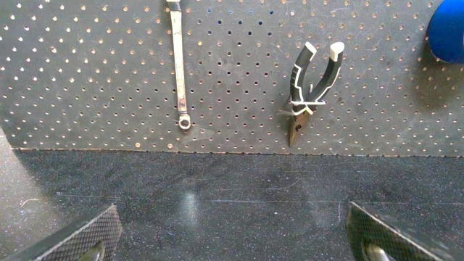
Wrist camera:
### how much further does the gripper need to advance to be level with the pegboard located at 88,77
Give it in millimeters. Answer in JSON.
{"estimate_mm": 245}

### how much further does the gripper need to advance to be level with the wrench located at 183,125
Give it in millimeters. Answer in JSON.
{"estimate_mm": 251}

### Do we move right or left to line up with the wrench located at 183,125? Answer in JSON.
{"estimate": "left"}

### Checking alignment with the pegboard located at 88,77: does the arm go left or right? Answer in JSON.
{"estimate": "left"}

